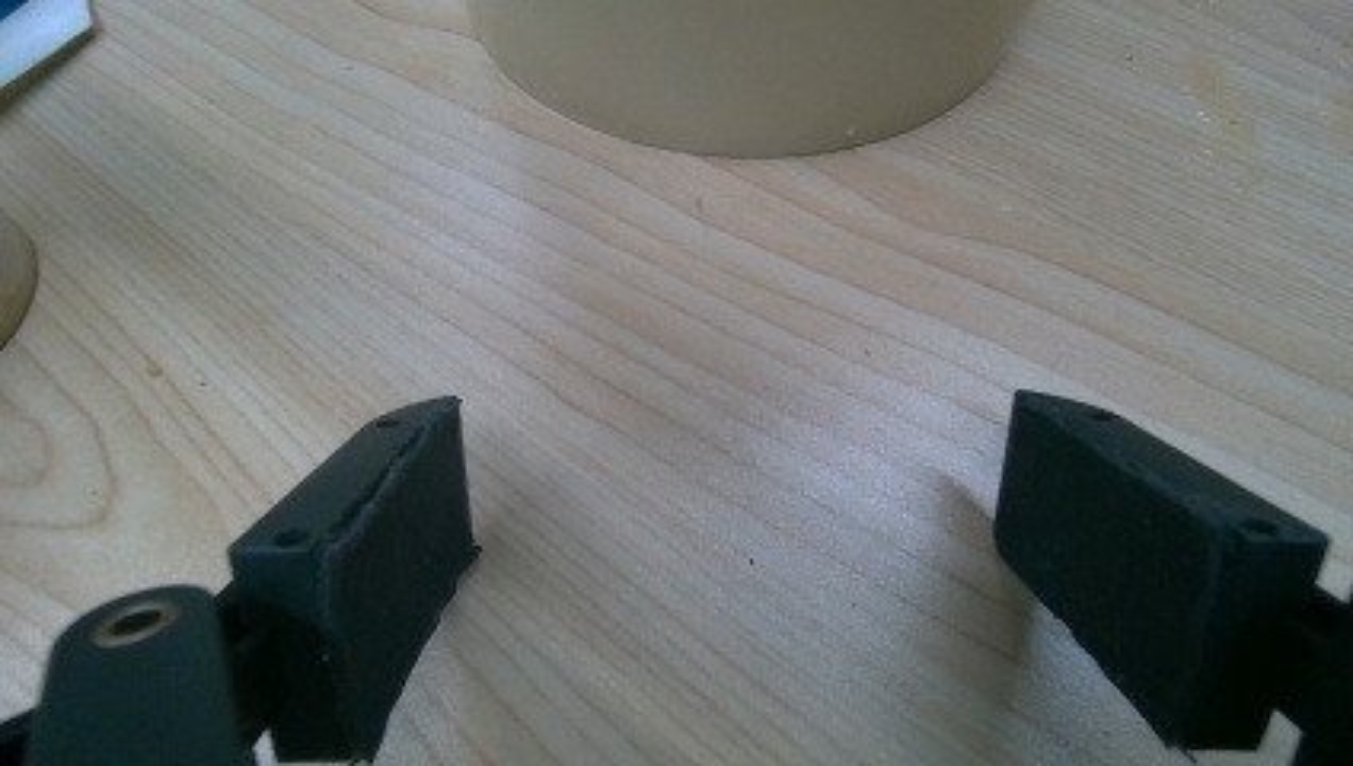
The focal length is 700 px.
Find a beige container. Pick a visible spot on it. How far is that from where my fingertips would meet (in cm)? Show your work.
Where the fingertips would meet: pixel (730, 423), depth ≈ 11.2 cm
Beige container: pixel (745, 78), depth ≈ 12.6 cm
Ahead = object depth - fingertip depth = 12.6 - 11.2 = 1.4 cm
Right of the fingertips ≈ 0.4 cm
Down from the fingertips ≈ -6.2 cm
Distance = sqrt(ahead^2 + right^2 + down^2) = sqrt(1.4^2 + 0.4^2 + (-6.2)^2) = 6.4 cm
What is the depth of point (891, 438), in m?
0.111
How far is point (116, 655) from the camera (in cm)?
5.1
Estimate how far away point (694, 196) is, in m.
0.136
